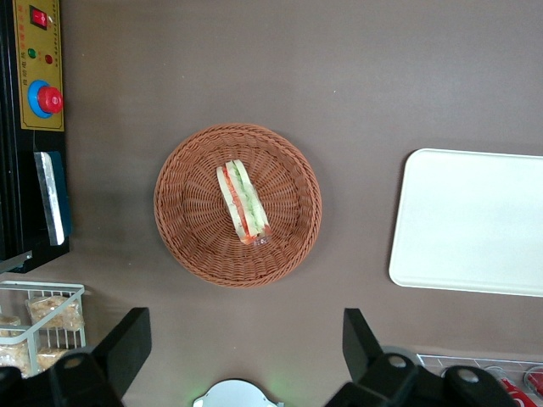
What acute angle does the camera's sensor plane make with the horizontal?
13 degrees
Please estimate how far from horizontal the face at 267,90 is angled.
0 degrees
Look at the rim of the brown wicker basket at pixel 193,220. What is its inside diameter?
10.8 in
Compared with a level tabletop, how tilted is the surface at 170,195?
55 degrees
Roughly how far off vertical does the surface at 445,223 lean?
90 degrees
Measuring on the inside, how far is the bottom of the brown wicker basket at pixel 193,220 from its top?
1.7 in
